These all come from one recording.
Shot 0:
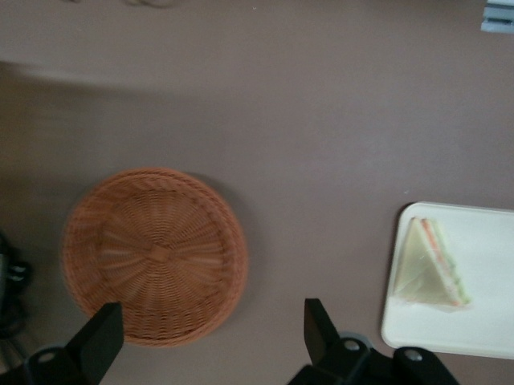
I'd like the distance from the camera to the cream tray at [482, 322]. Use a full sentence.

The camera sees the cream tray at [482, 322] at a depth of 556 mm.

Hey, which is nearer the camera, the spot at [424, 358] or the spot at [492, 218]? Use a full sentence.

Measured from the camera, the closer of the spot at [424, 358] and the spot at [492, 218] is the spot at [424, 358].

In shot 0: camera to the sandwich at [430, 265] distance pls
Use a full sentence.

The distance between the lens and the sandwich at [430, 265] is 540 mm.

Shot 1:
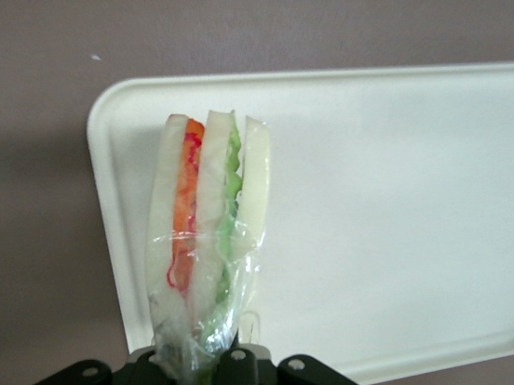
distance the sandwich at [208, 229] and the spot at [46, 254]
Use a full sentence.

The distance from the sandwich at [208, 229] to the spot at [46, 254] is 173 mm.

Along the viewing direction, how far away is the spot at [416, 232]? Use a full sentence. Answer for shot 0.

Seen from the camera, the spot at [416, 232] lies at a depth of 534 mm.

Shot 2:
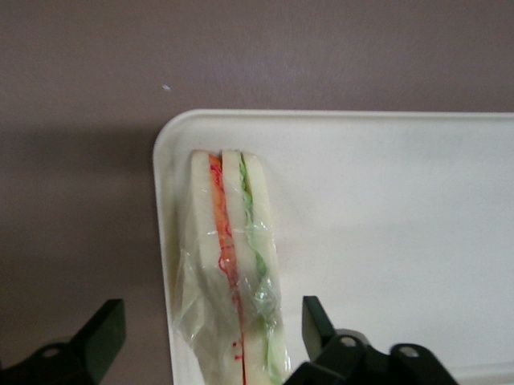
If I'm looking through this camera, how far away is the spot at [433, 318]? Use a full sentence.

Seen from the camera, the spot at [433, 318] lies at a depth of 293 mm.

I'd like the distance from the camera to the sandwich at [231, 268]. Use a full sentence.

Along the camera's viewing axis, the sandwich at [231, 268] is 181 mm out.

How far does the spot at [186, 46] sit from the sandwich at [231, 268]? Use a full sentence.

distance from the sandwich at [231, 268] to the spot at [186, 46] is roughly 149 mm

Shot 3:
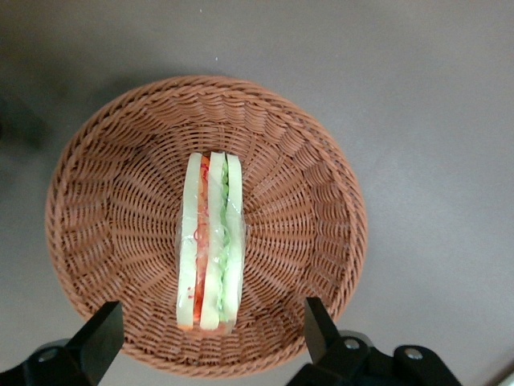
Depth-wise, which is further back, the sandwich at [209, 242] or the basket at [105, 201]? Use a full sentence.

Comparing the sandwich at [209, 242] with the basket at [105, 201], the object at greater depth is the basket.

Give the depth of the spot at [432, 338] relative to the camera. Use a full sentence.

Relative to the camera, the spot at [432, 338] sits at a depth of 370 mm.

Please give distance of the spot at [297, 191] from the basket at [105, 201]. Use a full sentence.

The direct distance between the spot at [297, 191] and the basket at [105, 201] works out to 195 mm.

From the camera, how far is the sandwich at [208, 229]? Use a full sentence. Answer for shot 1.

The sandwich at [208, 229] has a depth from the camera of 132 mm.

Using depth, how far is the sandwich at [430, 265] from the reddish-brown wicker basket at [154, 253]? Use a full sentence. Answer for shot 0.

The estimated distance from the reddish-brown wicker basket at [154, 253] to the sandwich at [430, 265] is 478 mm.

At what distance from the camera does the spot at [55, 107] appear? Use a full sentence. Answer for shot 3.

The spot at [55, 107] has a depth from the camera of 306 mm.

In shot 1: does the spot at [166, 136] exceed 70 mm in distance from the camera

yes

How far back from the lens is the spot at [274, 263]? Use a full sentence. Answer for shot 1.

Along the camera's viewing axis, the spot at [274, 263] is 280 mm out.

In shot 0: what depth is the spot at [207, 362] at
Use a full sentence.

Along the camera's viewing axis, the spot at [207, 362] is 565 mm out.

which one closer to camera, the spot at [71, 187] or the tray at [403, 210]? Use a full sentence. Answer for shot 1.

Of the spot at [71, 187] and the tray at [403, 210], the shallower in depth is the spot at [71, 187].

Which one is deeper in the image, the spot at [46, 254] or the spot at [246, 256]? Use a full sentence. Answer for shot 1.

Of the spot at [246, 256] and the spot at [46, 254], the one with the larger depth is the spot at [46, 254].

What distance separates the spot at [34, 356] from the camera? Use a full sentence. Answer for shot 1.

The spot at [34, 356] appears at a camera distance of 261 mm.

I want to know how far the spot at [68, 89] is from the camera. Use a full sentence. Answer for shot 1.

The z-distance from the camera to the spot at [68, 89] is 224 mm.

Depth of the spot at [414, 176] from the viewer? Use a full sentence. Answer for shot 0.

Looking through the camera, the spot at [414, 176] is about 528 mm away.

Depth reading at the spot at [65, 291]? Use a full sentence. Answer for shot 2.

From the lens, the spot at [65, 291] is about 242 mm away.

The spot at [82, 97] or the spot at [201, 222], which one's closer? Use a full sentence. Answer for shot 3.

Between the spot at [201, 222] and the spot at [82, 97], the one closer to the camera is the spot at [201, 222].

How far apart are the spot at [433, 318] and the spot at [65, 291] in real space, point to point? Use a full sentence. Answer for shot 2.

The segment joining the spot at [433, 318] and the spot at [65, 291] has a length of 324 mm.

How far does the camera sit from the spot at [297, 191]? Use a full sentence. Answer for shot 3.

The z-distance from the camera to the spot at [297, 191] is 312 mm.

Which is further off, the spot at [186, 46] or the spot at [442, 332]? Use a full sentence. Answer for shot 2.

Out of the spot at [186, 46] and the spot at [442, 332], the one further from the camera is the spot at [442, 332].

